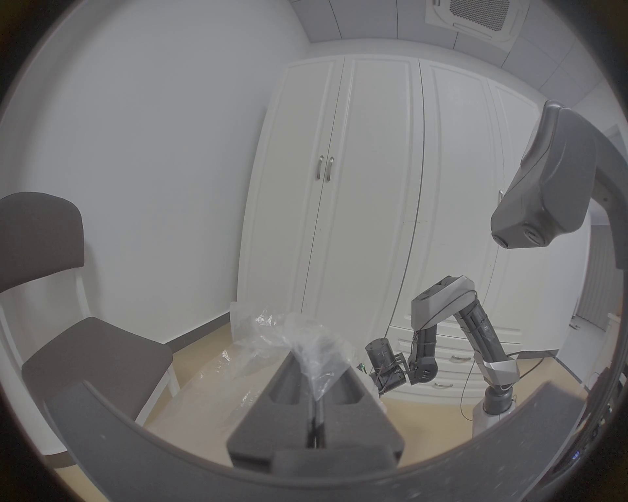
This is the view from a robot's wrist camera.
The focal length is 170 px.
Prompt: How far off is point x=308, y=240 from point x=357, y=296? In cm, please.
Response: approximately 32.1 cm

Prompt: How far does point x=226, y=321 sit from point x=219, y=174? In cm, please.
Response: approximately 100.3 cm

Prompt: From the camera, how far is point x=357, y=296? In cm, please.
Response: approximately 68.6 cm

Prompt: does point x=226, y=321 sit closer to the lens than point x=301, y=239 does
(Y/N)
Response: N

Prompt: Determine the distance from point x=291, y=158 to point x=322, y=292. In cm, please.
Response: approximately 63.8 cm

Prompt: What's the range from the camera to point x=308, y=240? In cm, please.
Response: approximately 73.6 cm

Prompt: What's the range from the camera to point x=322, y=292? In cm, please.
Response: approximately 73.4 cm

